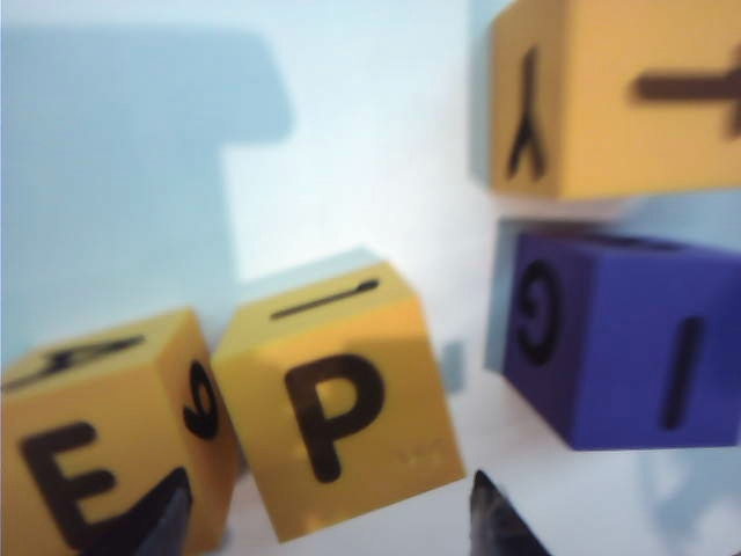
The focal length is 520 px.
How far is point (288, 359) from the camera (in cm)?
12.2
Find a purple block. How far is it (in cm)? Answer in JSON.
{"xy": [623, 335], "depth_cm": 13.1}
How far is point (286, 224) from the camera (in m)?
0.16
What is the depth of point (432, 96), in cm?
16.0
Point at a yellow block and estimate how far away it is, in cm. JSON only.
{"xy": [325, 370], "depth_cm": 12.3}
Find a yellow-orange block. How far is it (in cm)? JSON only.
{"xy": [109, 410], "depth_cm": 11.8}
